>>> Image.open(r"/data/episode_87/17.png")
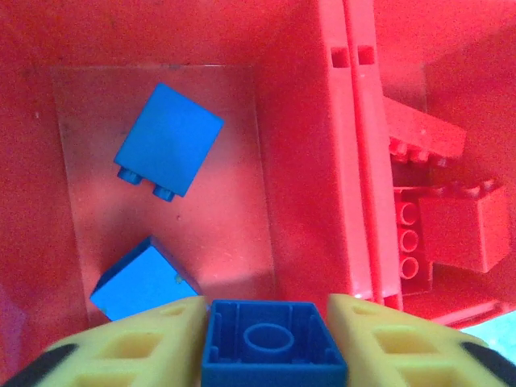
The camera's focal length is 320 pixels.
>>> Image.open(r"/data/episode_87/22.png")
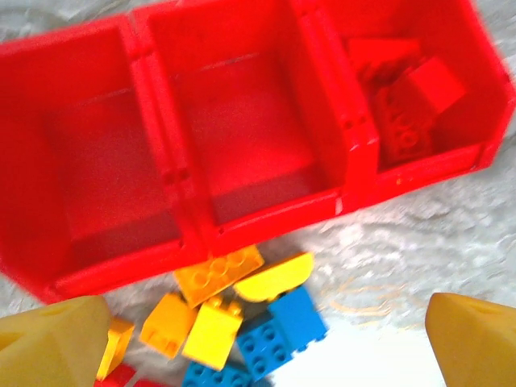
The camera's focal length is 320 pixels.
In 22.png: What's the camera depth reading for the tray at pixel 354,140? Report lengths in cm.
20.8 centimetres
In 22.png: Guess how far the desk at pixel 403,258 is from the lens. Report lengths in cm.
27.7 centimetres
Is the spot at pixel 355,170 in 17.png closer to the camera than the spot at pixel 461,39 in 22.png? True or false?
True
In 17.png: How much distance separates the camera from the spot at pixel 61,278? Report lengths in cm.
12.5 centimetres
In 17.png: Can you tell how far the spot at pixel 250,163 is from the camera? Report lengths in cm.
17.5 centimetres
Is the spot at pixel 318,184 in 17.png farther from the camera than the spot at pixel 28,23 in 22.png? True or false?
False
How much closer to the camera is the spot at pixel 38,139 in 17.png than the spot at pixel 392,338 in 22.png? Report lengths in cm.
14.5 centimetres
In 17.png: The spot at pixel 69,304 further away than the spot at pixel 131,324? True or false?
True
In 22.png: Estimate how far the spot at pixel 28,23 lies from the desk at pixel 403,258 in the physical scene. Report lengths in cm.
40.7 centimetres
